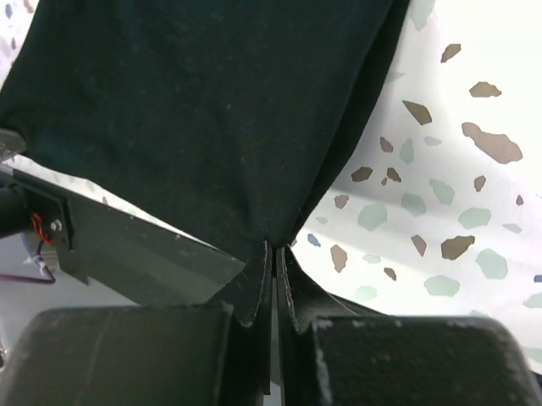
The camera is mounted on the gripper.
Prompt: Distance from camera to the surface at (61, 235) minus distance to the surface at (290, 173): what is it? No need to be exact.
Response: 215 millimeters behind.

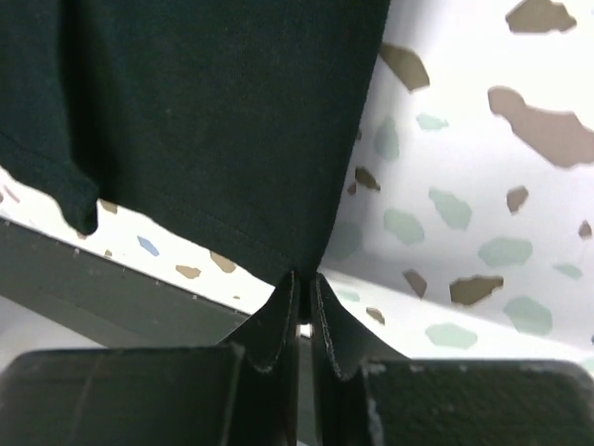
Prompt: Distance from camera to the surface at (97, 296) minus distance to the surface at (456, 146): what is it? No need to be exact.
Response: 165 millimeters behind.

